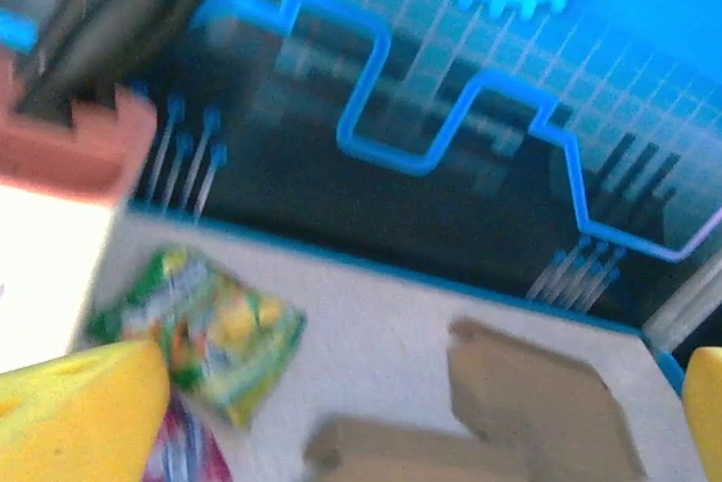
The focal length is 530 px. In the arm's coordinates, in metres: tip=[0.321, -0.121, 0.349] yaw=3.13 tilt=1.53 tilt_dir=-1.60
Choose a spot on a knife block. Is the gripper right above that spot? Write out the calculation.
Knife block: at (56, 181)
Going straight down, the gripper lands: below the picture
Offset right in the picture ≈ -0.142 m
Offset up in the picture ≈ 0.178 m
Picture right, in the arm's axes = (cos(yaw), sin(yaw)) = (cos(3.13), sin(3.13)) = (-1.000, 0.012)
Picture up, in the arm's axes = (-sin(yaw), cos(yaw)) = (-0.012, -1.000)
Move = offset right * picture right + offset up * picture up = -0.142 * (-1.000, 0.012) + 0.178 * (-0.012, -1.000) = (0.140, -0.180) m
Target = tip + move = (0.321, -0.121) + (0.140, -0.180) = (0.461, -0.301) m
Distance to move = sqrt(0.140^2 + (-0.180)^2) = 0.228 m
Lined up (within 0.02 m)? 0.228 >= 0.02, so no
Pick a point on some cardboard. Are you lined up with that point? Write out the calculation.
Cardboard: at (376, 465)
Going straight down, the gripper lands: below the picture
Offset right in the picture ≈ 0.147 m
Offset up in the picture ≈ 0.212 m
Picture right, in the arm's axes = (cos(yaw), sin(yaw)) = (cos(3.13), sin(3.13)) = (-1.000, 0.012)
Picture up, in the arm's axes = (-sin(yaw), cos(yaw)) = (-0.012, -1.000)
Move = offset right * picture right + offset up * picture up = 0.147 * (-1.000, 0.012) + 0.212 * (-0.012, -1.000) = (-0.150, -0.210) m
Target = tip + move = (0.321, -0.121) + (-0.150, -0.210) = (0.171, -0.331) m
Distance to move = sqrt((-0.150)^2 + (-0.210)^2) = 0.258 m
Lined up (within 0.02 m)? 0.258 >= 0.02, so no
